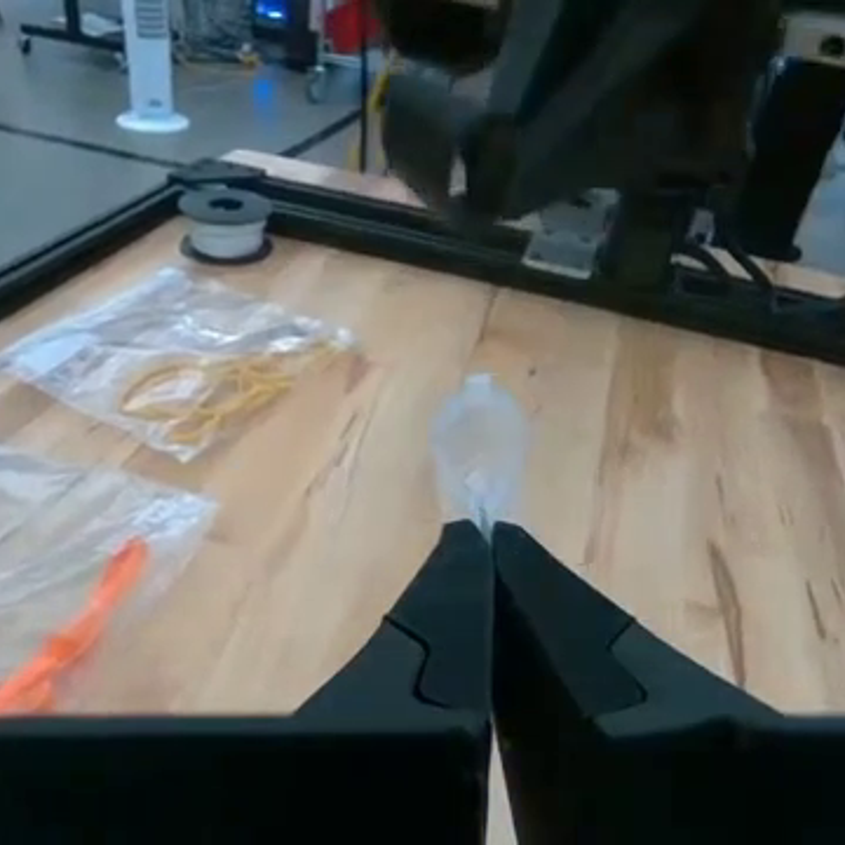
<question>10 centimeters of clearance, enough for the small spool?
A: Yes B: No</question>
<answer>A: Yes</answer>
